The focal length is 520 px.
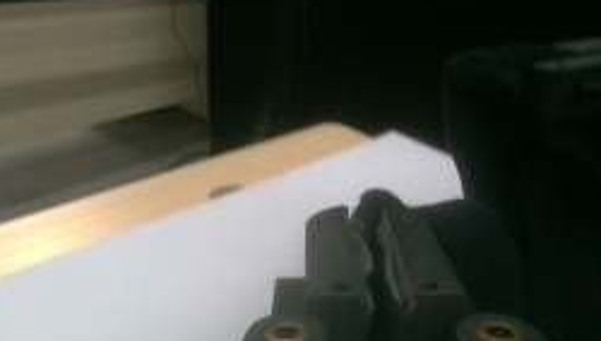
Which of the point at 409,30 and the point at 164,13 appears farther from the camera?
the point at 164,13

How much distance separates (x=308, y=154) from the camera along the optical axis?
652 millimetres

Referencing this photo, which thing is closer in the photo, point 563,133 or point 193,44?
point 563,133

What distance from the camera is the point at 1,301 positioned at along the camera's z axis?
0.355 meters

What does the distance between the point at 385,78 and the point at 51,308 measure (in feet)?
3.983

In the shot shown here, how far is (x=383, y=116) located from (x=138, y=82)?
820mm

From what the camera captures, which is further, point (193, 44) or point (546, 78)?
point (193, 44)

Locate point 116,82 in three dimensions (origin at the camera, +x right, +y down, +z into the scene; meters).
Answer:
(-0.579, -0.274, 1.690)

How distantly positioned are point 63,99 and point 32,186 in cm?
39.0

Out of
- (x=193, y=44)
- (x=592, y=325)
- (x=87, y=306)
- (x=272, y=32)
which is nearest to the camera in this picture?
(x=592, y=325)

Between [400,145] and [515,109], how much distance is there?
0.447m

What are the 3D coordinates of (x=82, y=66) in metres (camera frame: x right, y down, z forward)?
(-0.642, -0.306, 1.588)

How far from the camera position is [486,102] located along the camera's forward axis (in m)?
0.213

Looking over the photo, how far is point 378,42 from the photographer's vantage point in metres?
1.426

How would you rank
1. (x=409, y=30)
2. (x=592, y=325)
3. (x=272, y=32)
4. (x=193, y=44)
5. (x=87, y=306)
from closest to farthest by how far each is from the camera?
1. (x=592, y=325)
2. (x=87, y=306)
3. (x=409, y=30)
4. (x=272, y=32)
5. (x=193, y=44)

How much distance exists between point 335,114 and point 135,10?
69.1 centimetres

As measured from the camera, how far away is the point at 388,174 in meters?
0.583

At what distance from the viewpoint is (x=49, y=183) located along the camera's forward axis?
1.807 meters

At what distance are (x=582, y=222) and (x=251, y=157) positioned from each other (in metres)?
0.462

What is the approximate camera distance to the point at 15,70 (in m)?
1.440

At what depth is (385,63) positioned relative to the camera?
1.430 metres

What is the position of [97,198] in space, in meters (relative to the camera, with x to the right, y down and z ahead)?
(-0.202, 0.028, 0.523)

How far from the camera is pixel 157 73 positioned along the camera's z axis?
1.802 m
